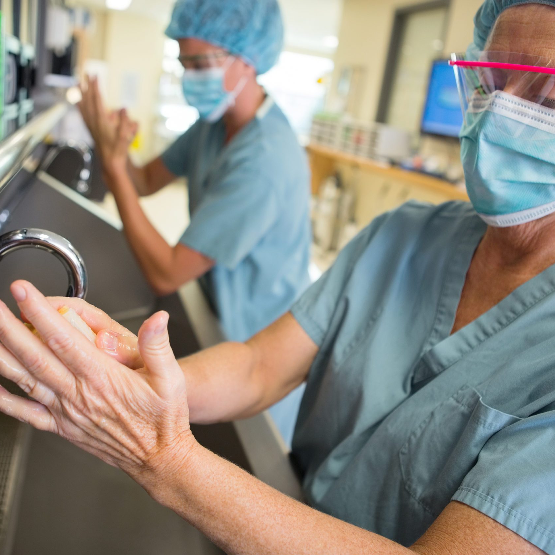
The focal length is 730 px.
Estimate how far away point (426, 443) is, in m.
0.60
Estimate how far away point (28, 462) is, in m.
0.75
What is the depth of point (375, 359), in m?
0.67
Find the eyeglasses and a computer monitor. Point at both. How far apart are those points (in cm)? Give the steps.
Eyeglasses: at (543, 71), depth ≈ 59.9 cm
Computer monitor: at (442, 102), depth ≈ 271.9 cm
Offset in the image plane ≈ 69.3 cm
Depth offset = 271.9 − 59.9 = 212.0 cm
Straight-line distance = √(offset in the image plane² + depth offset²) = √(69.3² + 212.0²) = 223.0 cm
